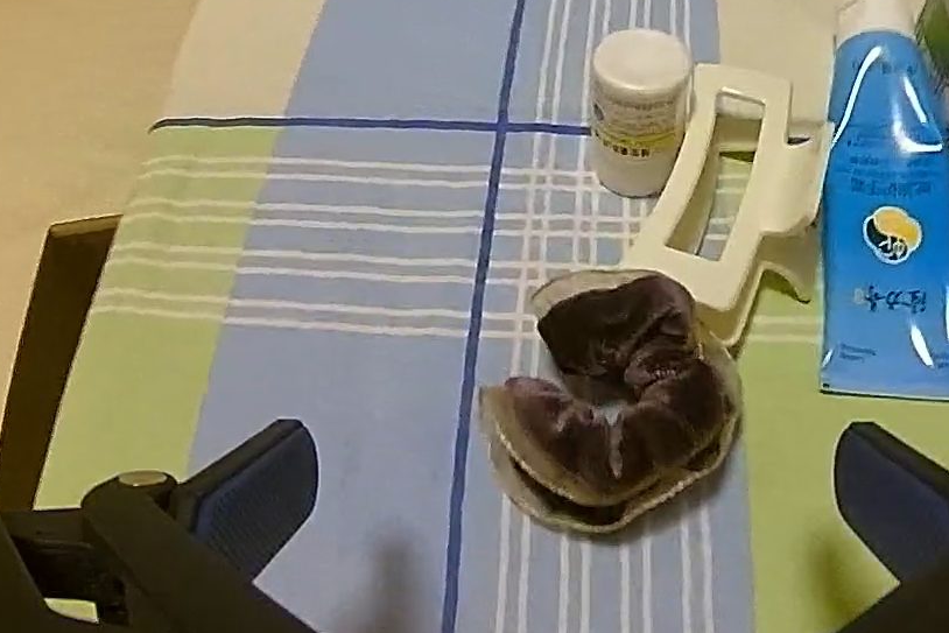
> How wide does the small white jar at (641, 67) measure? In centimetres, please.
2.7 cm
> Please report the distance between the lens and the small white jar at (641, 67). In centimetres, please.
23.8 cm
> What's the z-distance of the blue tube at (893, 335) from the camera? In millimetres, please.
233 mm
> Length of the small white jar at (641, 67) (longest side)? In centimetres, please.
5.0 cm
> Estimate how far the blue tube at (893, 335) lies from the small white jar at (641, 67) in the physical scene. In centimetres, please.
10.3 cm
